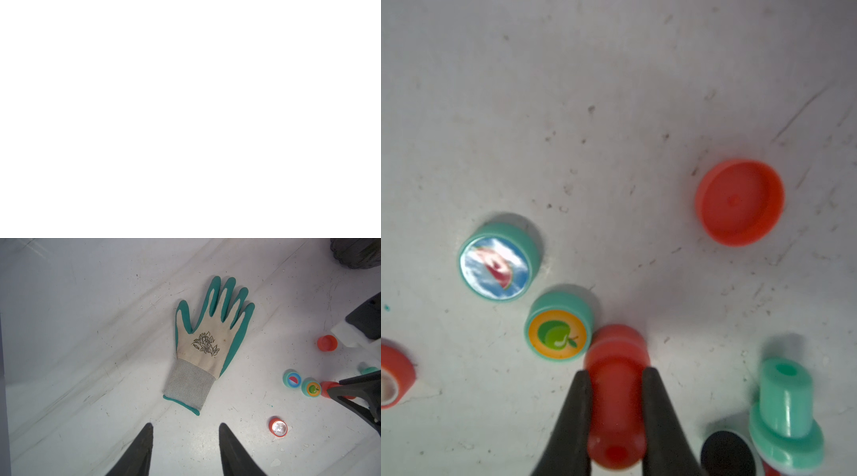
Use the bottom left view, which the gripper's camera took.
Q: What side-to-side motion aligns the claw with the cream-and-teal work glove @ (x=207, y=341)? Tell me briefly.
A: Around 1.4 inches to the right.
